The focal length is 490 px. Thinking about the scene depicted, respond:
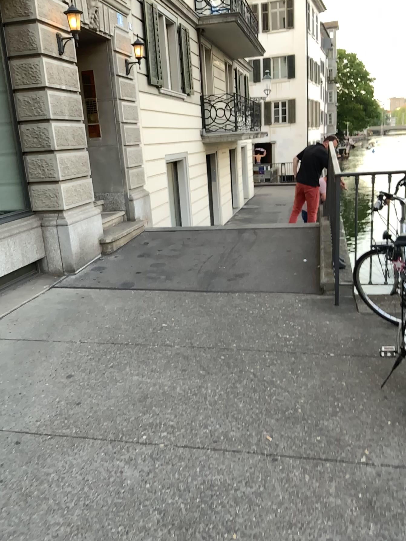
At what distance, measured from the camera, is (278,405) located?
2678 millimetres

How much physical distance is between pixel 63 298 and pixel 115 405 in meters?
2.20

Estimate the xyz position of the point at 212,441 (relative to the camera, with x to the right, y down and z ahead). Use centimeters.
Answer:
(5, 85, 239)

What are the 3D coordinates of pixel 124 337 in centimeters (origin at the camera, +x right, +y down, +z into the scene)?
(-60, 51, 369)

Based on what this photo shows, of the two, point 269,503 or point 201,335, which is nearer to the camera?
point 269,503

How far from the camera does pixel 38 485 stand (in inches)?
84.9

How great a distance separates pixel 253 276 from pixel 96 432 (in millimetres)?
2769

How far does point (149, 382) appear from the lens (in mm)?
2986

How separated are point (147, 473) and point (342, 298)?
8.97 feet

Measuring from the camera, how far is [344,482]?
206cm

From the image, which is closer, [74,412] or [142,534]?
[142,534]

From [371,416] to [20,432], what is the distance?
1.84 metres

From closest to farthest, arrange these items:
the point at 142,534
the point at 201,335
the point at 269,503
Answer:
1. the point at 142,534
2. the point at 269,503
3. the point at 201,335

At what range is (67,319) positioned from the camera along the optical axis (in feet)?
13.6

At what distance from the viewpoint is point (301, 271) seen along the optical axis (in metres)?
4.97

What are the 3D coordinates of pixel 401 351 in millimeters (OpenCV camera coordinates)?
(1224, 499, 2983)

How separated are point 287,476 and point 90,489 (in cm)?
86

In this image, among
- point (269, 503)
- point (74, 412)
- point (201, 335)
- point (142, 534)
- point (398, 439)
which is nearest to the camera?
point (142, 534)

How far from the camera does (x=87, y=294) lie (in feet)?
15.7

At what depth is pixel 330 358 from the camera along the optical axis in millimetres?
3217

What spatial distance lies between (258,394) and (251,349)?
63cm

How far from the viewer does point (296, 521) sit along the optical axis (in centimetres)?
188
